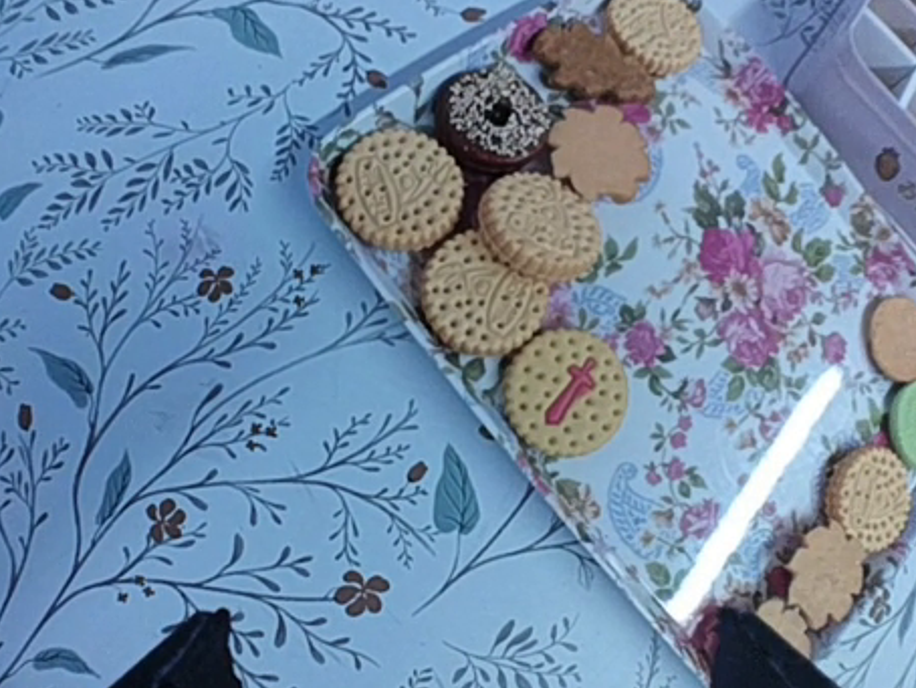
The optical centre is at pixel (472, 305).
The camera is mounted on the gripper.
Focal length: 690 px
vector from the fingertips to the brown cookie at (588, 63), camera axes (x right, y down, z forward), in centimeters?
(5.0, -15.6, 18.9)
